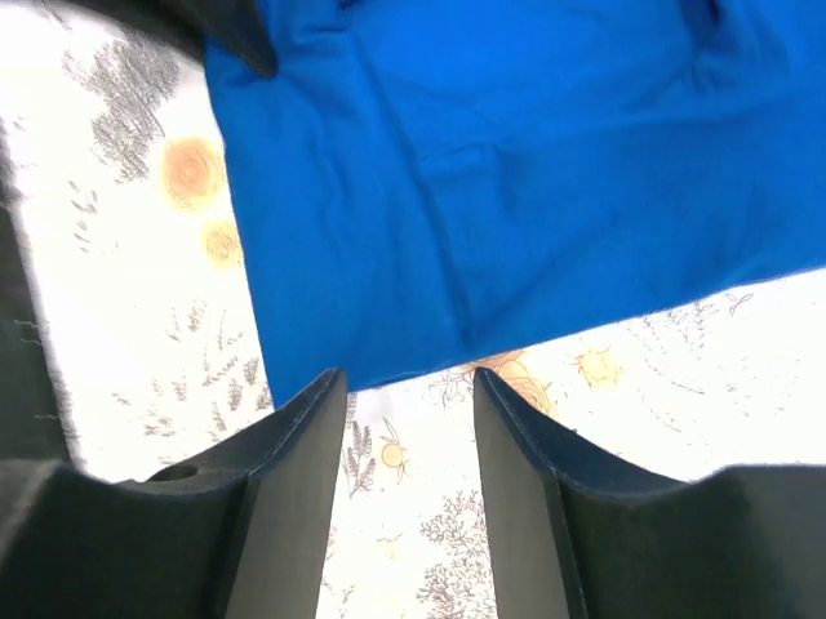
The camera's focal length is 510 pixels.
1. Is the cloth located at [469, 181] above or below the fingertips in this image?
Above
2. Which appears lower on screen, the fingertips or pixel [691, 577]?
Pixel [691, 577]
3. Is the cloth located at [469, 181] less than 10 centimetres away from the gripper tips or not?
No
